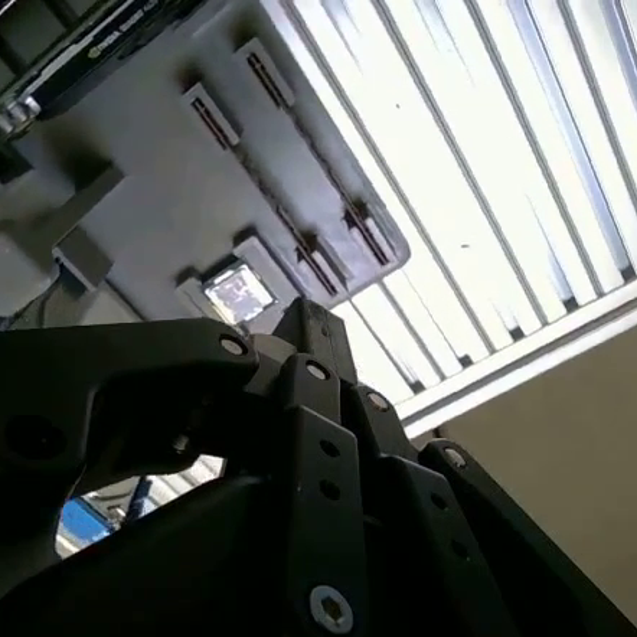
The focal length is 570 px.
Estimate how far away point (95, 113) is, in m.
0.31
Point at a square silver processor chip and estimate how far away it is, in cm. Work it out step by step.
Pixel: (238, 294)
Endpoints: (222, 272), (255, 316)
Size in pixels = √((255 − 222)² + (316 − 272)²) = 55 px
Physical size ≈ 3.5 cm
Depth = focal length × physical size / size in pixels = 570 × 3.5 / 55 = 36.3 cm
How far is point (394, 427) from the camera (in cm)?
11.8
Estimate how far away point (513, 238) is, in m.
0.36
